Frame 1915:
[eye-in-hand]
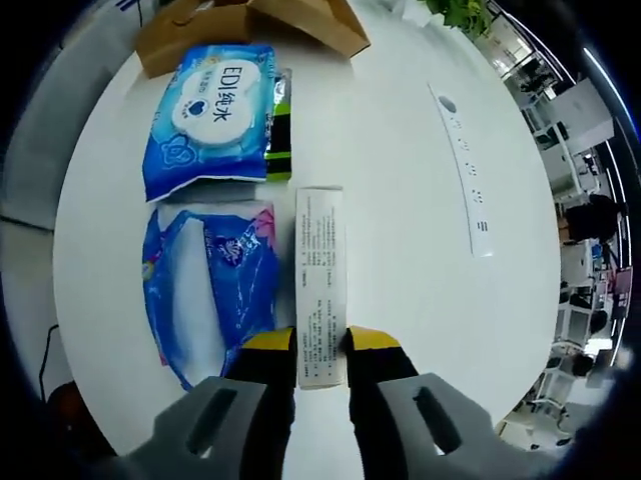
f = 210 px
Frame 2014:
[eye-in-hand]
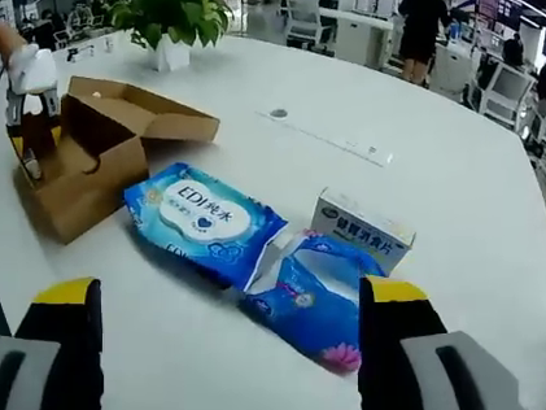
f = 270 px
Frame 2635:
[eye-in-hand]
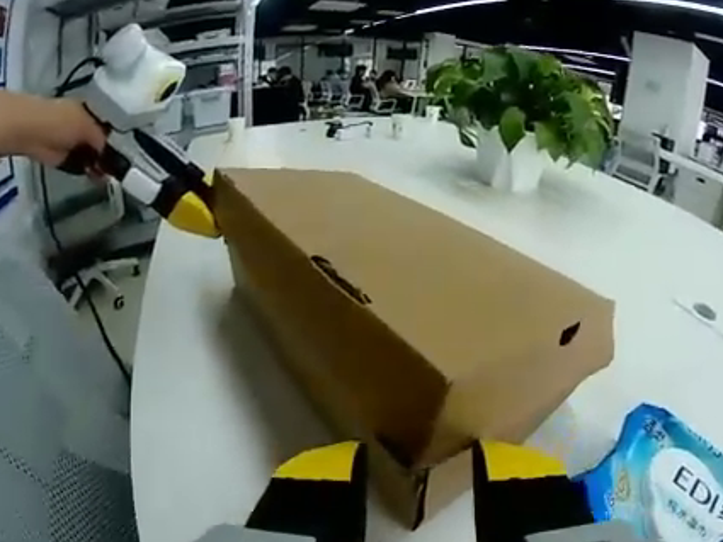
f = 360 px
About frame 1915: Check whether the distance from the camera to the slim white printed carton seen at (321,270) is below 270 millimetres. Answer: Yep
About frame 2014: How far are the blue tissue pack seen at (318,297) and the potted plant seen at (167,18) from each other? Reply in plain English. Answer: distance from the blue tissue pack seen at (318,297) to the potted plant seen at (167,18) is roughly 761 millimetres
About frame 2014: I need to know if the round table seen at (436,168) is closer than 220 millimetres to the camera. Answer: Nope
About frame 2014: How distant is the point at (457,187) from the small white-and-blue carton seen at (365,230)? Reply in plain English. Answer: The actual distance between the small white-and-blue carton seen at (365,230) and the point at (457,187) is close to 293 millimetres.
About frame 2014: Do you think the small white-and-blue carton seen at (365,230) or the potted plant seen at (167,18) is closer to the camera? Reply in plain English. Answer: Comparing the small white-and-blue carton seen at (365,230) and the potted plant seen at (167,18), the smaller distance from the camera belongs to the small white-and-blue carton.
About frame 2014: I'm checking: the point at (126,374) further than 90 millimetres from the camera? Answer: Yep
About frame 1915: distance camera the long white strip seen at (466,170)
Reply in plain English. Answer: The picture puts the long white strip seen at (466,170) at a depth of 236 millimetres.
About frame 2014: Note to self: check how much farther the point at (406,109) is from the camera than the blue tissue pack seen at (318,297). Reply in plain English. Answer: With the blue tissue pack seen at (318,297) set to zero depth, the point at (406,109) sits at 431 millimetres.
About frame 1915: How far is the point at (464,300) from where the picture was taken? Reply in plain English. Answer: Looking through the camera, the point at (464,300) is about 203 millimetres away.
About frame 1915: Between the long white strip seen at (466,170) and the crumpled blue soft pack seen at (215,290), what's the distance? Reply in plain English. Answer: The long white strip seen at (466,170) and the crumpled blue soft pack seen at (215,290) sit about 318 millimetres from each other.
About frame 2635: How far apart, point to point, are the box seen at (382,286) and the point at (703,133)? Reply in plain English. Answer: The real-world distance between the box seen at (382,286) and the point at (703,133) is approximately 6628 millimetres.
